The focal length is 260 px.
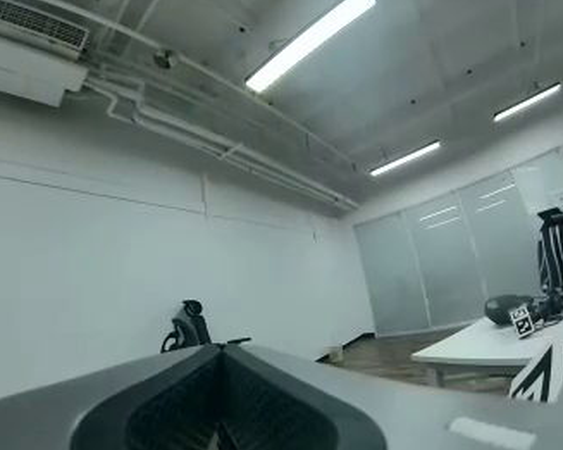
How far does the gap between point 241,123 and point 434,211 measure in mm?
9273

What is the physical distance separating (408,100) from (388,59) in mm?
2563

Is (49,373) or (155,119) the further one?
(155,119)

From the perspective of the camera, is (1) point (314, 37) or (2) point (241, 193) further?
(2) point (241, 193)

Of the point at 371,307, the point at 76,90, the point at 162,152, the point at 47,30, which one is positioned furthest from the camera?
the point at 371,307

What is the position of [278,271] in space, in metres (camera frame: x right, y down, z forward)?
(-0.089, 1.527, 8.557)

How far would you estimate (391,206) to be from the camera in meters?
12.70

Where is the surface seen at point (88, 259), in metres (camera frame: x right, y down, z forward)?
(-3.695, 0.678, 4.149)

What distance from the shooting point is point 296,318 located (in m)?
8.56

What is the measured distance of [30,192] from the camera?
11.627 ft

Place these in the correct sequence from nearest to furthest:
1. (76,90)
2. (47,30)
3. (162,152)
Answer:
(47,30), (76,90), (162,152)

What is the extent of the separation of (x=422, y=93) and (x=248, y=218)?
26.525 ft

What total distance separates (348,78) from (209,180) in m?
5.58

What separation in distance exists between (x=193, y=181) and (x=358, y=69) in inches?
245.72

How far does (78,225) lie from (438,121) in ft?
44.56

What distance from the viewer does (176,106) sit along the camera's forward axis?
663.2cm

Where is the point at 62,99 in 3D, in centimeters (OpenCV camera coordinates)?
(-507.7, -313.9, 453.0)

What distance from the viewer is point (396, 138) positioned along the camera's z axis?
1149.9cm

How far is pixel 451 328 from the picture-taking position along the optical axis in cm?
1037.7

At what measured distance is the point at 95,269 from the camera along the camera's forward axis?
419.6cm

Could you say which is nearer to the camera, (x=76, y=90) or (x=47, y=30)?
(x=47, y=30)

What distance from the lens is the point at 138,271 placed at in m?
4.92

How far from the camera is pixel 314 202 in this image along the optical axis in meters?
12.25
